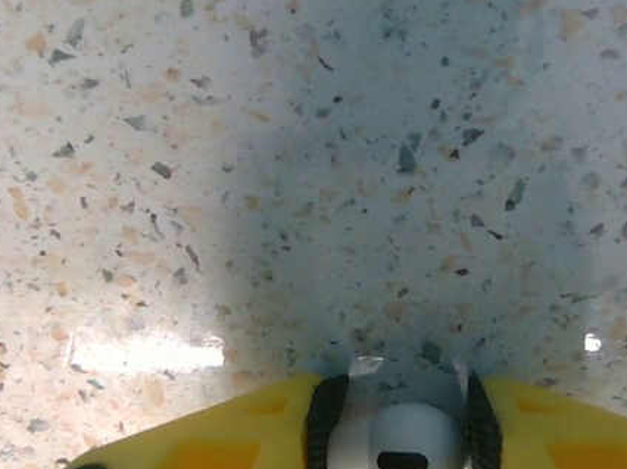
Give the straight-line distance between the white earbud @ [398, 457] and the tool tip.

My estimate: 11 millimeters.

